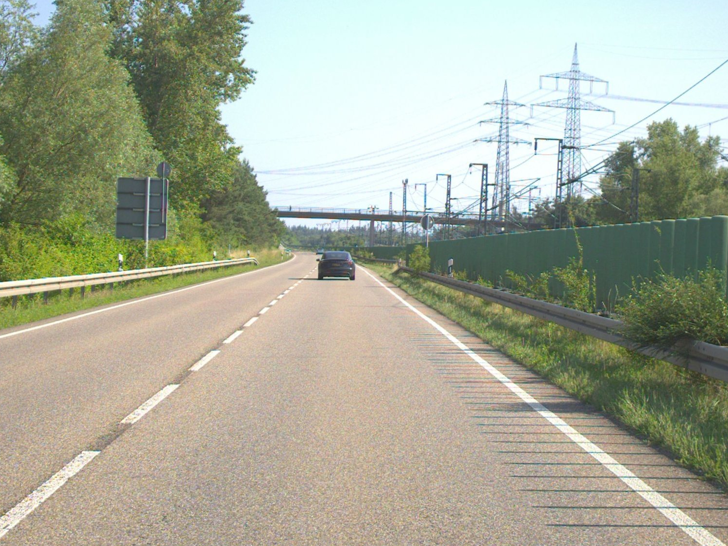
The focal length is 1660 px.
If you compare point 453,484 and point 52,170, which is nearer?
point 453,484

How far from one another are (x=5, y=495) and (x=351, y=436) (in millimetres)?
3939

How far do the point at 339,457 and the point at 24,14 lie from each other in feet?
191

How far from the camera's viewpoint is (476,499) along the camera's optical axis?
10.2 metres

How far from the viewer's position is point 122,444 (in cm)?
1263

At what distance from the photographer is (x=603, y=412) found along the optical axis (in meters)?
15.8

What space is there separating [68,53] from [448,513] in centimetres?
5649

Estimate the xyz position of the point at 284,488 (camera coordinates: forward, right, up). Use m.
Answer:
(10.50, -0.50, -1.35)

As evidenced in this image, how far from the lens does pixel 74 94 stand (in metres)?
65.4

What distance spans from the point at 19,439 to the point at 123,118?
5431cm

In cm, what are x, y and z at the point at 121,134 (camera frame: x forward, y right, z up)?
(6463, -942, 537)

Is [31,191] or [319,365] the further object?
[31,191]

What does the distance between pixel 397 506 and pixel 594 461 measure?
2.76m

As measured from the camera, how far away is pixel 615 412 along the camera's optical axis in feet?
51.5

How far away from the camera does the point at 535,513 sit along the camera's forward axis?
9723 mm

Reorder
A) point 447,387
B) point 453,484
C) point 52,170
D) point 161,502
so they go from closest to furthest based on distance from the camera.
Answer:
point 161,502, point 453,484, point 447,387, point 52,170

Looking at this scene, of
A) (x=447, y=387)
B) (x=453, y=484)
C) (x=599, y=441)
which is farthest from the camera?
(x=447, y=387)

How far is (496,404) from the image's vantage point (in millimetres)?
16532

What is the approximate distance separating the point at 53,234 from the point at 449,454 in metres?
47.9

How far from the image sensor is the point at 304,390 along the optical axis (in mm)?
17666

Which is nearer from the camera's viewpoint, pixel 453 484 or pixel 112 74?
pixel 453 484

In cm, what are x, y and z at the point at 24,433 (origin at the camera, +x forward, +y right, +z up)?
(1353, -277, -129)

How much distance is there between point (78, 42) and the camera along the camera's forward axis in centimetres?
6454
